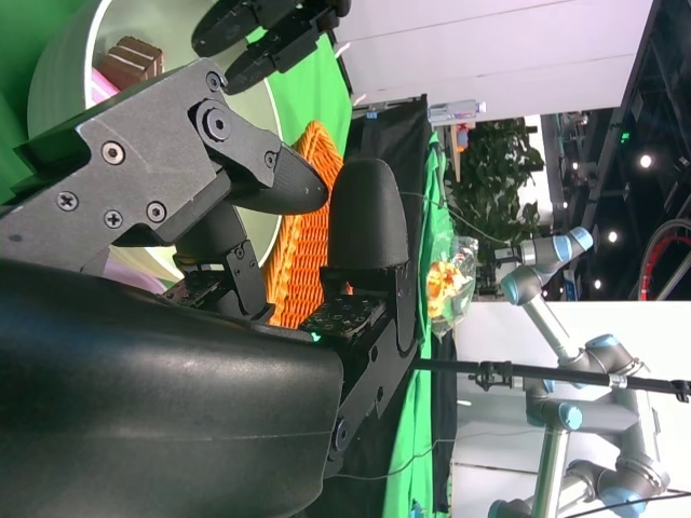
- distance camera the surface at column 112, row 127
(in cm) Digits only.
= 8.9
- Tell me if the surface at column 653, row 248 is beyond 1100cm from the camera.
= no
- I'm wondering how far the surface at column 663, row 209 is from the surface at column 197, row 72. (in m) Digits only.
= 6.180
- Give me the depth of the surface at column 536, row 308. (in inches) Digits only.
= 61.5
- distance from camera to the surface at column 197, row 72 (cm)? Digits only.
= 10.8
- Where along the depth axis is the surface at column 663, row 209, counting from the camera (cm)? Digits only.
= 497.0
